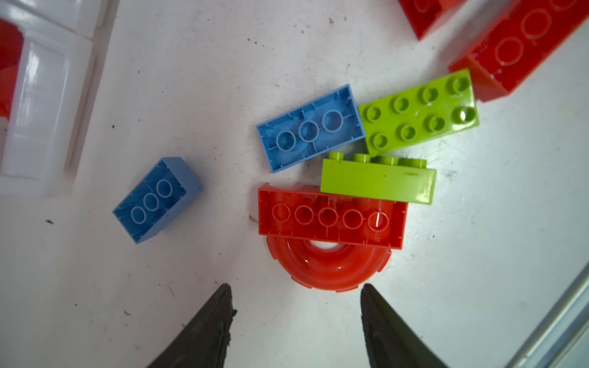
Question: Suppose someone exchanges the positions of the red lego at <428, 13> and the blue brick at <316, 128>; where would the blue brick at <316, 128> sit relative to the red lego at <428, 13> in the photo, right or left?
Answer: right

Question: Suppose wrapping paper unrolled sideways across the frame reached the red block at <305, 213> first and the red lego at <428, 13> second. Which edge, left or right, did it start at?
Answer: left

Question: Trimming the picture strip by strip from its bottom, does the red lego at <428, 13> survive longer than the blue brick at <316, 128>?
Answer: yes

